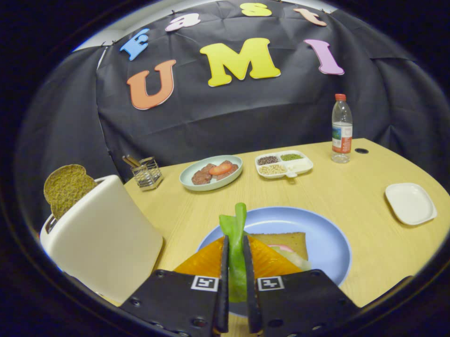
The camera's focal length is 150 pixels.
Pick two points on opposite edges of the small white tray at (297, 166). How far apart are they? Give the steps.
True size ≈ 17.0 cm
Opposite edges: (255, 165), (312, 163)
Apparent size = √((312 − 255)² + (165 − 163)²) = 57 px
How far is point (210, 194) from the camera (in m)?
0.38
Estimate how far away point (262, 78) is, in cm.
58.3
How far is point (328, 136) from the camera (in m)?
0.71
